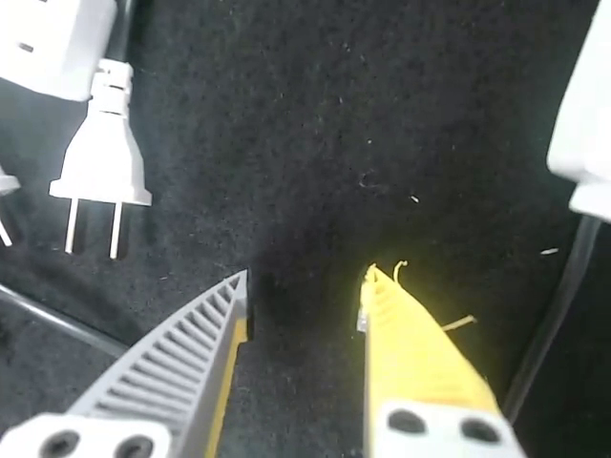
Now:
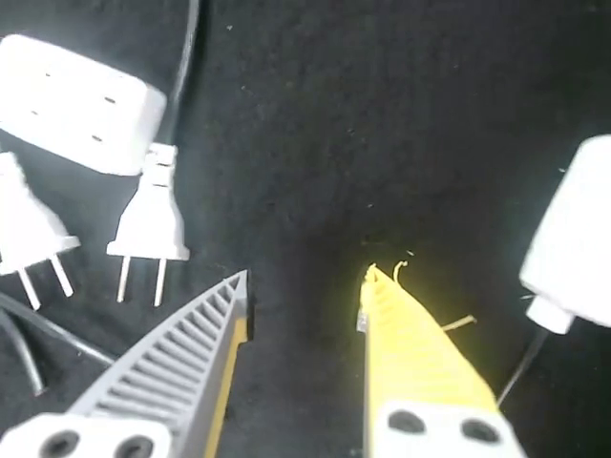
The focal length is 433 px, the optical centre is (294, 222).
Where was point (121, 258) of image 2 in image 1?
[69, 200]
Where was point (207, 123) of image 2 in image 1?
[169, 35]
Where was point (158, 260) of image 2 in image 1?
[113, 205]
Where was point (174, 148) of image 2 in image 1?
[128, 66]
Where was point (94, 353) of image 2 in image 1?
[42, 313]
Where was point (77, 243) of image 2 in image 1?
[16, 184]
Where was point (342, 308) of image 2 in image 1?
[331, 259]
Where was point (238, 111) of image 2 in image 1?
[206, 20]
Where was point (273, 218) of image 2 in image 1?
[251, 154]
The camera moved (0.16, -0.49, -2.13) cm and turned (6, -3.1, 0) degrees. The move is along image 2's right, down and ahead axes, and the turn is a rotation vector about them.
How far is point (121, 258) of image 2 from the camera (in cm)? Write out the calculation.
Match in image 1: (69, 200)
Lens distortion: small
Without the rotation = (69, 200) rotated by (-6, 3.1, 0) degrees = (98, 245)
Shift in x = 98 − 121 = -23 px
Pixels from centre = 98 − 294 = -196 px
Depth = (focal length × move right − pixels from centre × move ahead) ÷ shift = (433 × 0.16 − (-196) × (-2.13)) ÷ (-23) = (69.28 − 417.48) ÷ (-23) = -348.2 ÷ (-23) = 15.1 cm
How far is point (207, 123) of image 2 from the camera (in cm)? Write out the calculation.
Match in image 1: (169, 35)
Lens distortion: small
Without the rotation = (169, 35) rotated by (-6, 3.1, 0) degrees = (198, 89)
Shift in y = 89 − 123 = -34 px
Pixels from centre = 89 − 222 = -133 px
Depth = (focal length × move down − pixels from centre × move ahead) ÷ shift = (433 × (-0.49) − (-133) × (-2.13)) ÷ (-34) = (-212.17 − 283.29) ÷ (-34) = -495.46 ÷ (-34) = 14.6 cm
